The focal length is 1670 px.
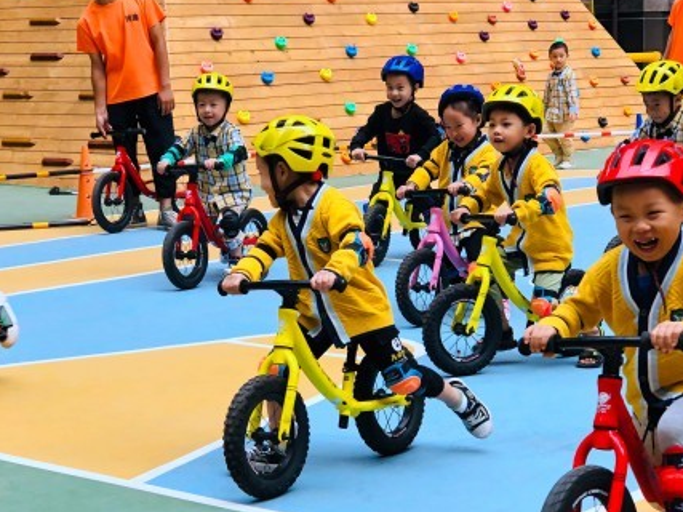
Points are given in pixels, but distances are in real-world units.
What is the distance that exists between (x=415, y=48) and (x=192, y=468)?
48.5 ft

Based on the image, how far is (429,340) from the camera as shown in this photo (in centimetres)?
902

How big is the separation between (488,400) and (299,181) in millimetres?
1921

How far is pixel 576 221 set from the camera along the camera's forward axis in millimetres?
15743

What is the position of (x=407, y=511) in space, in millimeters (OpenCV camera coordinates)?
(260, 1012, 6599)

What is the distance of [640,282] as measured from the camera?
18.8ft

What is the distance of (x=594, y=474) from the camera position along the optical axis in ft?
17.3

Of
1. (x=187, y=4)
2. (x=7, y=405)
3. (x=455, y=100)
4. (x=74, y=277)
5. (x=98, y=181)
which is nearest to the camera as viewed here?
(x=7, y=405)

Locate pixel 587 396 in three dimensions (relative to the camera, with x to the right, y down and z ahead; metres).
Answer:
(1.27, 0.72, 8.63)

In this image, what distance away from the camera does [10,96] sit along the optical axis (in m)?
19.2

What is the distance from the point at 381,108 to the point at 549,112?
7.86 meters

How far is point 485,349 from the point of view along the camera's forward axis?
9.34 meters

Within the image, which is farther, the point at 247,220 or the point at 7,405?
the point at 247,220

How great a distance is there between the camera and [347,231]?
7.20 meters

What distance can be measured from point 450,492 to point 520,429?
44.6 inches

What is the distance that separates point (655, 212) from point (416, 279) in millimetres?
5015

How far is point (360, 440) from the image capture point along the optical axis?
7.89 meters

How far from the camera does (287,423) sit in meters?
6.81

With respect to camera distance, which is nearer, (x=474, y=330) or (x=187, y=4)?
(x=474, y=330)

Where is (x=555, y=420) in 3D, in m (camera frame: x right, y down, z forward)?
(1.04, 0.79, 8.09)

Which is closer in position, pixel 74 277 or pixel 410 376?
pixel 410 376

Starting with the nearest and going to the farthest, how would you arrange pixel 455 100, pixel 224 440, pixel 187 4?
pixel 224 440 → pixel 455 100 → pixel 187 4

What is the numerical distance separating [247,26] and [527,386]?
457 inches
